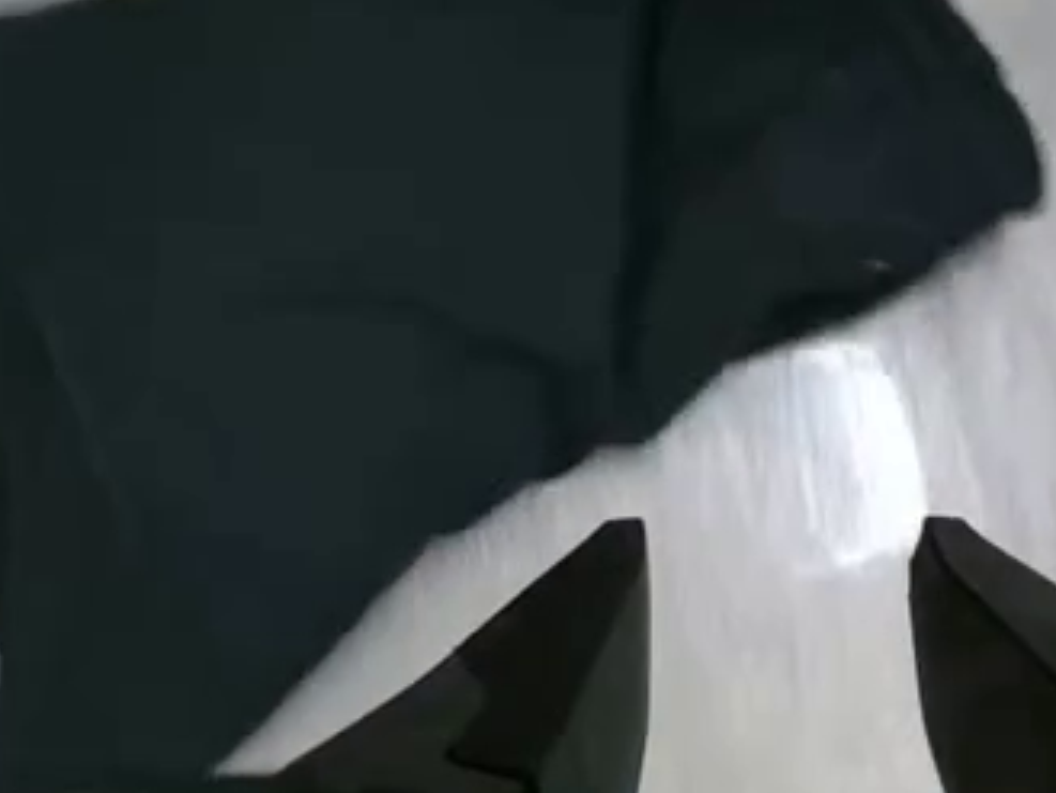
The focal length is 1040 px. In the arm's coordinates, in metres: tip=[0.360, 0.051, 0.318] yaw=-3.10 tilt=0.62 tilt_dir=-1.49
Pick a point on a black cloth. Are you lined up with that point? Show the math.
Black cloth: pixel (389, 191)
Going straight down, the gripper lands at: (727, 640)
Error right in the image ≈ -0.139 m
Error up in the image ≈ 0.182 m
Image right, in the arm's axes = (cos(yaw), sin(yaw)) = (cos(-3.10), sin(-3.10)) = (-0.999, -0.042)
Image up, in the arm's axes = (-sin(yaw), cos(yaw)) = (0.042, -0.999)
Move = error right × image right + error up × image up = -0.139 × (-0.999, -0.042) + 0.182 × (0.042, -0.999) = (0.147, -0.176) m
Goal = tip + move = (0.360, 0.051) + (0.147, -0.176) = (0.507, -0.125) m
Distance to move = √(0.147² + (-0.176)²) = 0.229 m
Lined up (within 0.02 m)? 0.229 ≥ 0.02, so no
